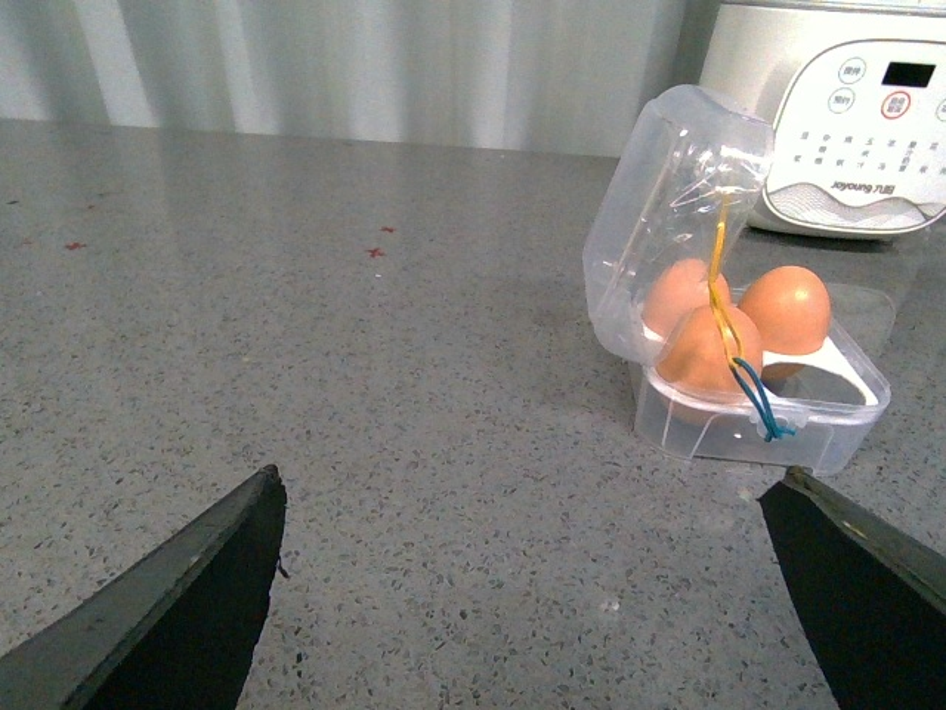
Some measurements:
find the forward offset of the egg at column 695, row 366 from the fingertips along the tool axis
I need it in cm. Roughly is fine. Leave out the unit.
13
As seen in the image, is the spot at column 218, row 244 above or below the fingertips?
above
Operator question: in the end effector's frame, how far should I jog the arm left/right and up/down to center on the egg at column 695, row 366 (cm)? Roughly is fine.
right: 8, then down: 5
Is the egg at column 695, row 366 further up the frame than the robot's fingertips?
yes
